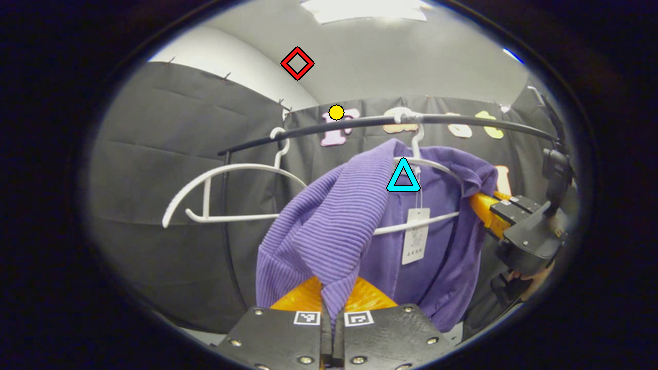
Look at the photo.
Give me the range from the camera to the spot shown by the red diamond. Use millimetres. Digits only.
1612
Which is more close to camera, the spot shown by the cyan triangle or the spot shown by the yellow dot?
spot shown by the cyan triangle
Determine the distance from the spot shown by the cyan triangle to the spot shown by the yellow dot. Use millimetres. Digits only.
1066
